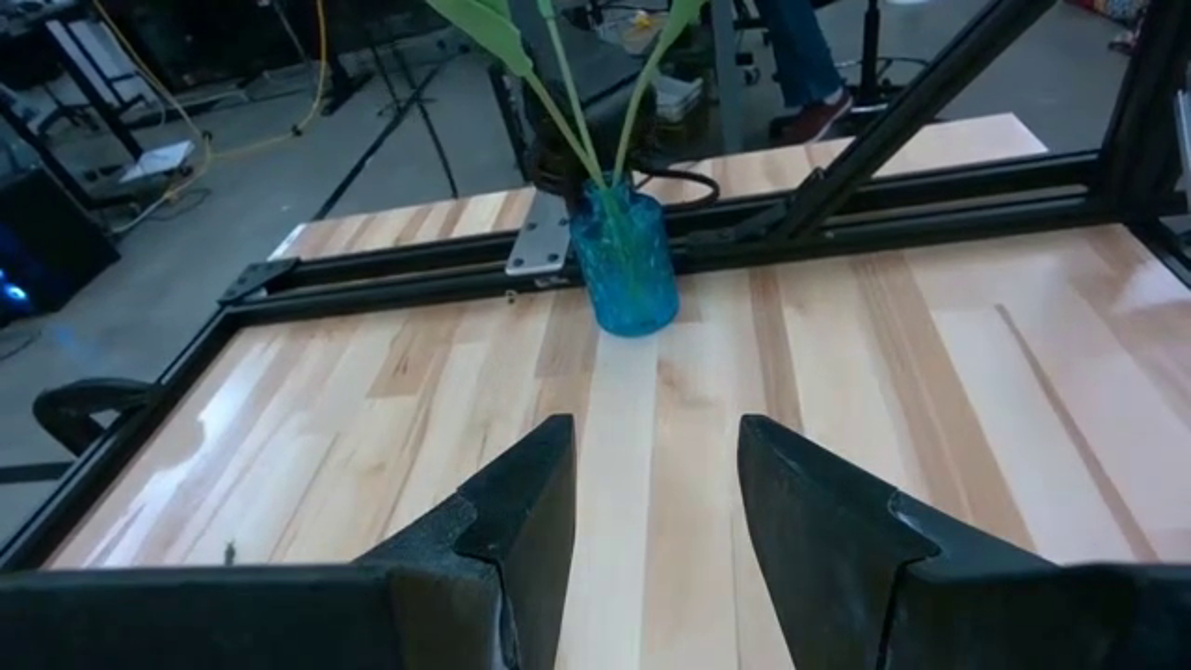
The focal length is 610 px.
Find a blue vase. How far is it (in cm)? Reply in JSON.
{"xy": [618, 229], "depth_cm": 39.6}
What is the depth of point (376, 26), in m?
4.369
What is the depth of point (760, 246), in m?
0.457
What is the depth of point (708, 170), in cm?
60.2
